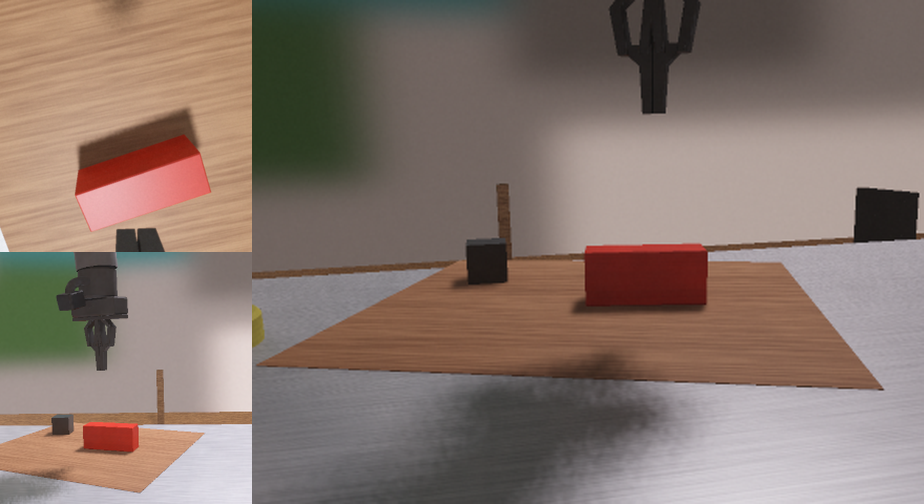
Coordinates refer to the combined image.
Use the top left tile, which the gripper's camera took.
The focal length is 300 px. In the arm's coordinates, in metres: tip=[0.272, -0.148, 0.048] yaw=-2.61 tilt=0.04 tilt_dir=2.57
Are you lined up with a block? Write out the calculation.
Block: at (141, 183)
Going straight down, the gripper lands at: (114, 126)
Error right in the picture ~ 0.017 m
Error up in the picture ~ -0.031 m
Picture right, in the arm's axes = (cos(yaw), sin(yaw)) = (cos(-2.61), sin(-2.61)) = (-0.862, -0.507)
Picture up, in the arm's axes = (-sin(yaw), cos(yaw)) = (0.507, -0.862)
Move = error right * picture right + error up * picture up = 0.017 * (-0.862, -0.507) + (-0.031) * (0.507, -0.862) = (-0.030, 0.018) m
Goal = tip + move = (0.272, -0.148) + (-0.030, 0.018) = (0.242, -0.130) m
Distance to move = sqrt((-0.030)**2 + 0.018**2) = 0.035 m
Lined up (within 0.02 m)? 0.035 >= 0.02, so no
